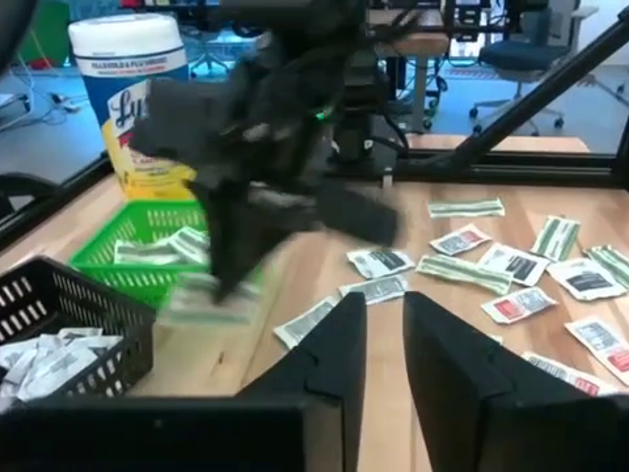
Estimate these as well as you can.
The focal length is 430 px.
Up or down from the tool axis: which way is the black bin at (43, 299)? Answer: down
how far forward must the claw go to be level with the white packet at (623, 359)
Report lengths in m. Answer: 0.172
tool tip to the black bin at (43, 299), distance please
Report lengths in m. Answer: 0.378
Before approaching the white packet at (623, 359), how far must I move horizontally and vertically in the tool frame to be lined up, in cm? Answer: right 19.7; down 13.8
